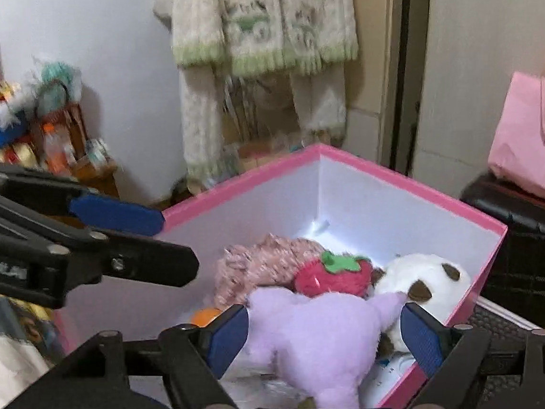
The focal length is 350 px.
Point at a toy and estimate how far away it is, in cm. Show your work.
Pixel: (345, 274)
Edge pixels: (296, 274), (371, 274)
Size in pixels = 371 - 296 = 75 px
True size: about 6.2 cm
Depth = focal length * true size / size in pixels = 350 * 6.2 / 75 = 28.9 cm
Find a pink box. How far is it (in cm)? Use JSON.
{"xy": [324, 194], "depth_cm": 39.0}
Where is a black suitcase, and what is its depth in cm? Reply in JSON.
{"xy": [540, 258], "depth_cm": 72.2}
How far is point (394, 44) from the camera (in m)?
1.04
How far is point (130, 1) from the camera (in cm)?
99.5
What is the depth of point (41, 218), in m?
0.10
